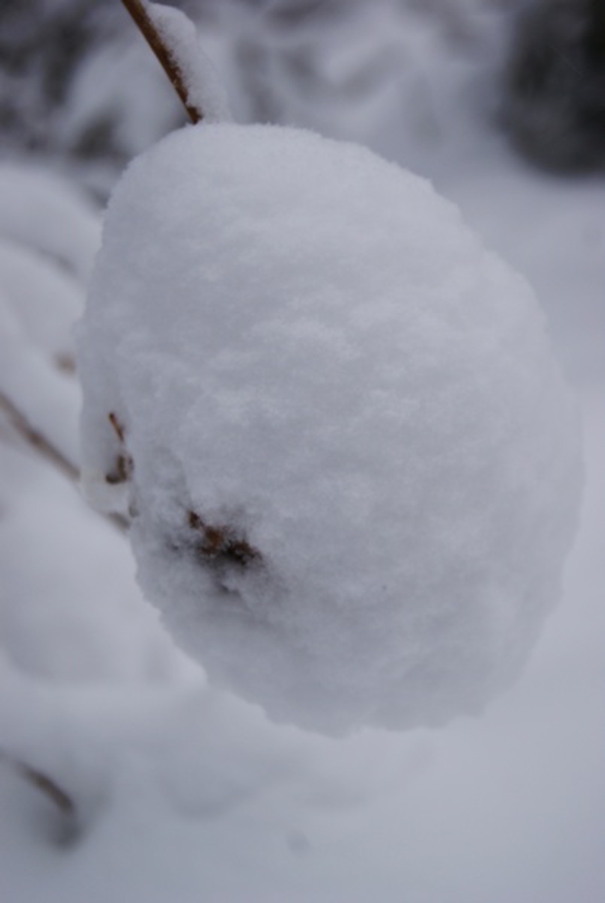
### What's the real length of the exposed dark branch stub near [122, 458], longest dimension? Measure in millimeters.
22

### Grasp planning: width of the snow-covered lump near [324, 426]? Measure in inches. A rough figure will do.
5

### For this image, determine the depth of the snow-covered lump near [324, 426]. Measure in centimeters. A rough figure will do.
28

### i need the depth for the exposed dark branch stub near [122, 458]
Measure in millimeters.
332

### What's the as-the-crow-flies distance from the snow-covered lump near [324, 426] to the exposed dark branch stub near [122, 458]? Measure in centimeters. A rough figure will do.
8

